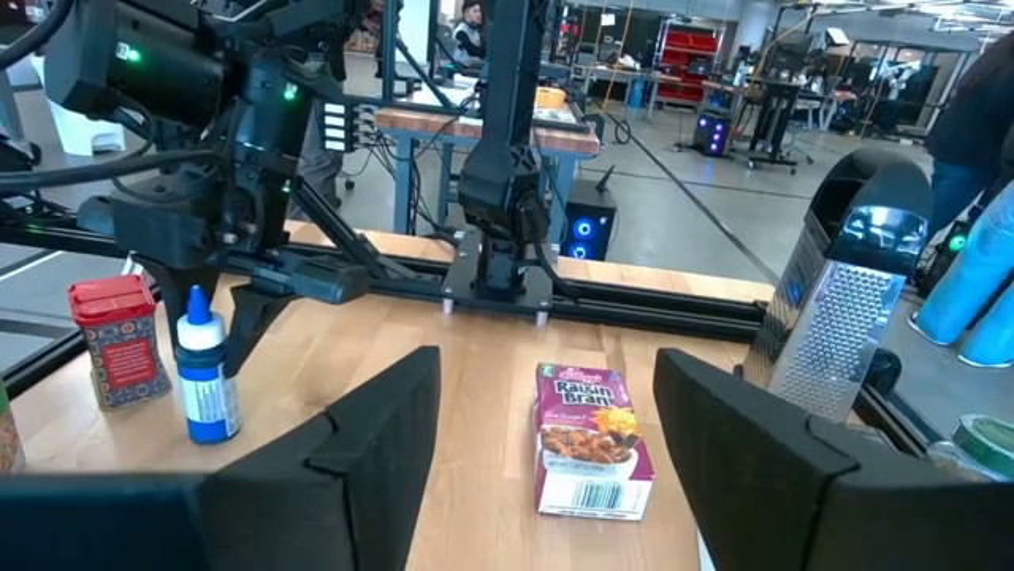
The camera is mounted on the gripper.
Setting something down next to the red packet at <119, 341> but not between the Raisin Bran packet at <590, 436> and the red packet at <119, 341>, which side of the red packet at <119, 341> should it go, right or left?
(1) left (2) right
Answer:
1
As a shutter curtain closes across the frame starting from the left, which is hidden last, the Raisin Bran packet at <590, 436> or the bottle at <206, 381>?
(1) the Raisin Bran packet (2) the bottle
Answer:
1
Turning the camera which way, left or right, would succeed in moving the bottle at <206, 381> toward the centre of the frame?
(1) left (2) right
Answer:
1
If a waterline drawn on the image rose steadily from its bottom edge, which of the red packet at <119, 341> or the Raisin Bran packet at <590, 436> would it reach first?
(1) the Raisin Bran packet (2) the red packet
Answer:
1
